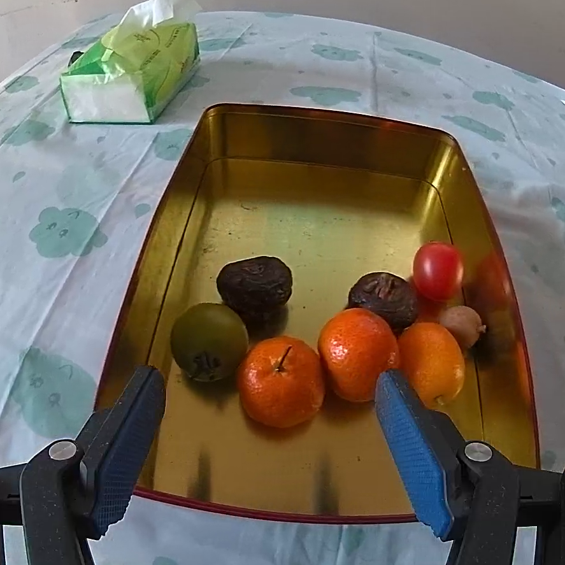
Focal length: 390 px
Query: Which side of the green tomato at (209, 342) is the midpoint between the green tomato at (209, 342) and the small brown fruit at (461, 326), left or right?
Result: Right
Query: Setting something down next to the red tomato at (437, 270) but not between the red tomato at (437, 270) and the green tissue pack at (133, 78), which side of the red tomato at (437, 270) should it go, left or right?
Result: Right
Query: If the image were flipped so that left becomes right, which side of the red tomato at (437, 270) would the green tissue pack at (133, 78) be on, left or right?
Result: Right
